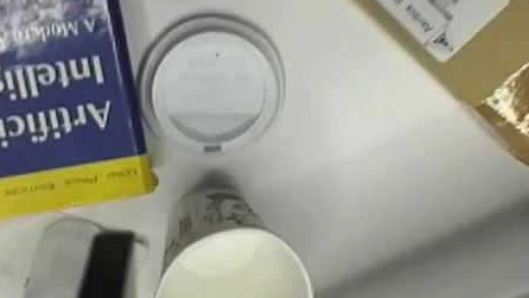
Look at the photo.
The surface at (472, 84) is 47 mm above the work surface.
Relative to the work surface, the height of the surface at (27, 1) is 44 mm.
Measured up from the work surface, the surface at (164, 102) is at 17 mm.
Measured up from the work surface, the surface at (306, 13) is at 0 mm.
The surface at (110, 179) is 46 mm above the work surface.
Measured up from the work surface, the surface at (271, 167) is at 0 mm.
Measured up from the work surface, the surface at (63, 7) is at 43 mm.
